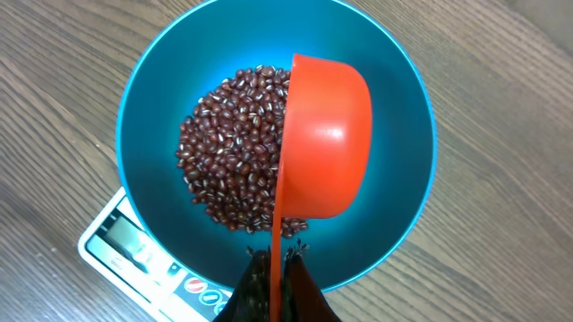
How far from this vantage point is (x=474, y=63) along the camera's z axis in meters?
0.285

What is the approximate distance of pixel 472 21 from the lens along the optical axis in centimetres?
29.2

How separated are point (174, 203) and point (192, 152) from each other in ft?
0.123

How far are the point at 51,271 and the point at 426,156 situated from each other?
0.921 ft

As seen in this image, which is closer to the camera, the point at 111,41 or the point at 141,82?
the point at 141,82

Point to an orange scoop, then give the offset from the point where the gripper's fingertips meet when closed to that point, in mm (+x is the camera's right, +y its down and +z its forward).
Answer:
(327, 147), offset (16, -39, 10)

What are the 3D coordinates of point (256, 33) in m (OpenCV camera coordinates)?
(-0.018, -0.082, 0.189)

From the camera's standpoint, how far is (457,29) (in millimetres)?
289

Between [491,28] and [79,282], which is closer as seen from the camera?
[79,282]

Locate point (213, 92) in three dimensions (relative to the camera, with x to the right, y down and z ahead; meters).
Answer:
(-0.050, -0.047, 0.204)

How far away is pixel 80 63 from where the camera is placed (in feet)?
0.821

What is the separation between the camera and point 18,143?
0.236 meters

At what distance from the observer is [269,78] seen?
0.209m

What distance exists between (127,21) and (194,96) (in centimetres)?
13.0

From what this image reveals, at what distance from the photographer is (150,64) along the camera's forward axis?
15.3cm

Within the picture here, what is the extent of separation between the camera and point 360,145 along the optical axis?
0.359ft

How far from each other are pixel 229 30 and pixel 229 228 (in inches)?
5.00

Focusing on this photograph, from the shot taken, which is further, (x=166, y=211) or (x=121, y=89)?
(x=121, y=89)

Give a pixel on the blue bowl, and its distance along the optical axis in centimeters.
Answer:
(407,179), 16.7 centimeters

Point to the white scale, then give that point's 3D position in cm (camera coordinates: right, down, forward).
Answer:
(116, 250), at (-12.5, 6.8, 21.5)
